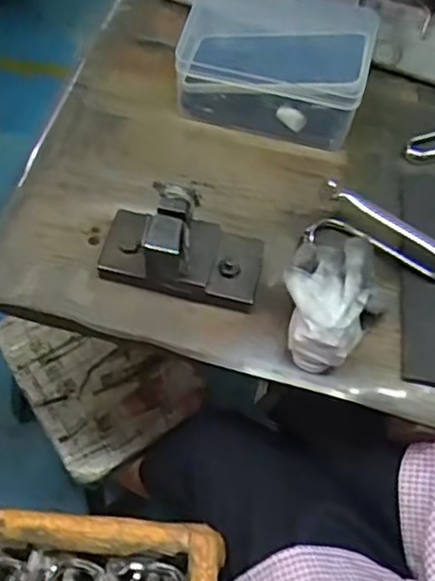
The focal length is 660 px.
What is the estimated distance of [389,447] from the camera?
2.044 feet

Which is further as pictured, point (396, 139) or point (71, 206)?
point (396, 139)

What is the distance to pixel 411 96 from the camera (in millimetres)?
710

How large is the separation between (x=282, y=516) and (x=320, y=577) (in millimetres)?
67

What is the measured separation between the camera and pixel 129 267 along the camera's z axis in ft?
1.766

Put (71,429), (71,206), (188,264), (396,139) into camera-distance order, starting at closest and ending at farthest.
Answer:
(188,264), (71,206), (396,139), (71,429)

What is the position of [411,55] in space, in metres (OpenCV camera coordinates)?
(0.202, -0.245, 0.690)

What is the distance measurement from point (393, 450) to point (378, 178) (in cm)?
25.1

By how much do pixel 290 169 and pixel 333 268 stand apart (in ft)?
0.528

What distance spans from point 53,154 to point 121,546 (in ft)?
1.163

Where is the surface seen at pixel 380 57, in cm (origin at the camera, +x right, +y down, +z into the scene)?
(17.5, -25.0, 70.9)

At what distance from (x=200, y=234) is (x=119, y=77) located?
0.239 meters

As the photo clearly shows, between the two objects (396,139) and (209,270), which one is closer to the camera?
(209,270)

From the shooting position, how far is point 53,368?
0.945m

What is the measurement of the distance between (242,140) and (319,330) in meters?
0.252

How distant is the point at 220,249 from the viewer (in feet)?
1.807

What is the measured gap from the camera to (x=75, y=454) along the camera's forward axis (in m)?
0.885

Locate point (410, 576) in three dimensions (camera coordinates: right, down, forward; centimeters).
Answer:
(15.7, 23.3, 57.1)

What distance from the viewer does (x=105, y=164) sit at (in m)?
0.629

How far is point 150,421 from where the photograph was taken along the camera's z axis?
0.923 m

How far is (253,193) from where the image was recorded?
0.621m

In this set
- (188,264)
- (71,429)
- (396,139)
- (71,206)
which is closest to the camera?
(188,264)

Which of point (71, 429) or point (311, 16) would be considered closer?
point (311, 16)
